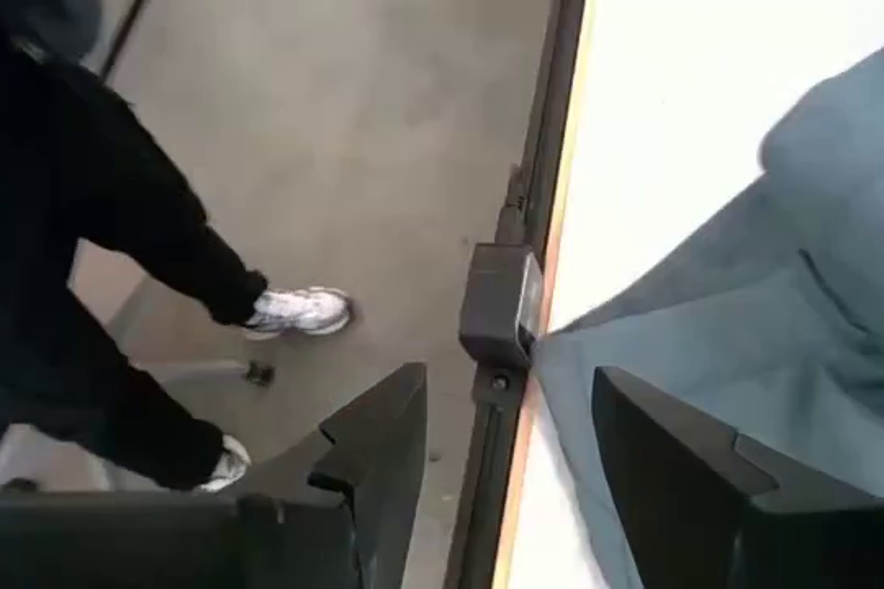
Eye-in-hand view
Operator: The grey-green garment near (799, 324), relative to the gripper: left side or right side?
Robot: right
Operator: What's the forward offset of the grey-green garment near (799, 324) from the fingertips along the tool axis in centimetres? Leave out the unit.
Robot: 11.0
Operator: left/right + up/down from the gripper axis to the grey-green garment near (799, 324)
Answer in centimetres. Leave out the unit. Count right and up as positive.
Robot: (13.4, -3.4)
